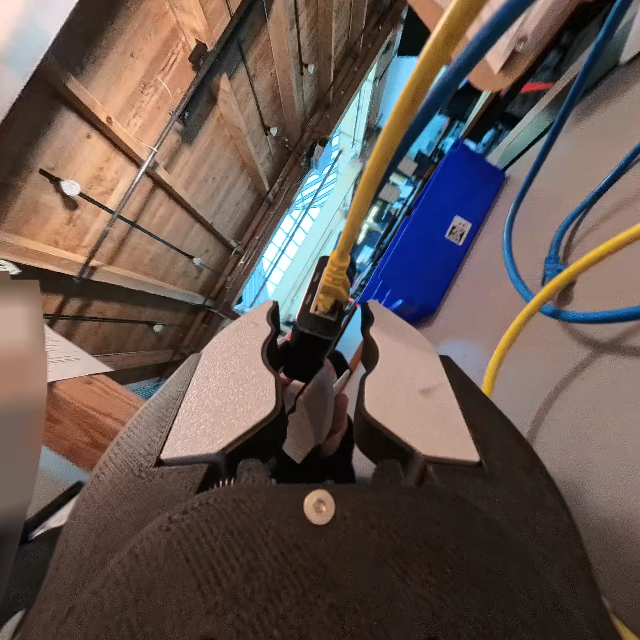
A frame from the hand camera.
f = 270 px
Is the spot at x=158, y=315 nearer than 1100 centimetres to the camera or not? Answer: yep
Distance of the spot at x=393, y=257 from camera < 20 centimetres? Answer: nope
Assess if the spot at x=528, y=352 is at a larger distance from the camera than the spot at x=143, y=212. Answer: nope
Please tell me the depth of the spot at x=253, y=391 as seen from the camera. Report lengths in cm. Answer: 7.8 centimetres
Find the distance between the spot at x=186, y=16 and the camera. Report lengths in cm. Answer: 237.0 centimetres
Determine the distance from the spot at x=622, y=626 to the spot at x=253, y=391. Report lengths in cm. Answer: 13.5 centimetres
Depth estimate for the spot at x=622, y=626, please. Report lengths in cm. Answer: 8.3 centimetres
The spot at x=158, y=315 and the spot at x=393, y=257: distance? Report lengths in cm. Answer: 497.8 centimetres
